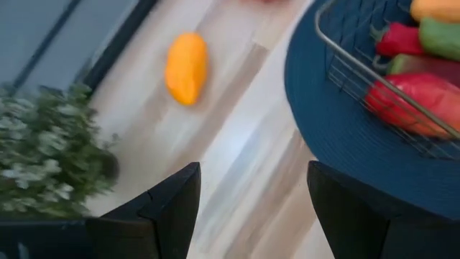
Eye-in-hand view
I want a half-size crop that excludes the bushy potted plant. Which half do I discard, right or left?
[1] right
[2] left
2

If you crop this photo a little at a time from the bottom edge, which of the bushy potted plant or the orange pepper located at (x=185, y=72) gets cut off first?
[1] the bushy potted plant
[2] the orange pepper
1

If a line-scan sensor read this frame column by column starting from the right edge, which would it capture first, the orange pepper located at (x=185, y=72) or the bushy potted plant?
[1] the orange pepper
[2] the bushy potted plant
1

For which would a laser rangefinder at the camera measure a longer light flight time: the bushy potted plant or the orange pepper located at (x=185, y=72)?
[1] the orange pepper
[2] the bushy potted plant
1

